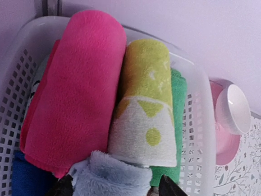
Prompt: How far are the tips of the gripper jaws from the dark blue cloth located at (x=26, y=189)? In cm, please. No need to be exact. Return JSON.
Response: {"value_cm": 11}

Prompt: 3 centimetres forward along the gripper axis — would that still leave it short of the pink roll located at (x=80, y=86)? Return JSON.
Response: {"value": true}

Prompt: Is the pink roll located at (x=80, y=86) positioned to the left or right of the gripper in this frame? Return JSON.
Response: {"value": "left"}

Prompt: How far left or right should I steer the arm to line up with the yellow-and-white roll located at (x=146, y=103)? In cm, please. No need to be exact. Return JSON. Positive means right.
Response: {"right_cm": 3}

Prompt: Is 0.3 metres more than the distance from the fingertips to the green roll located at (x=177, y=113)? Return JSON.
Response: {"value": true}

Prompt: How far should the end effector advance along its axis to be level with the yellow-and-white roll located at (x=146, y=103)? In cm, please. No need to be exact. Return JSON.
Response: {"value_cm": 6}

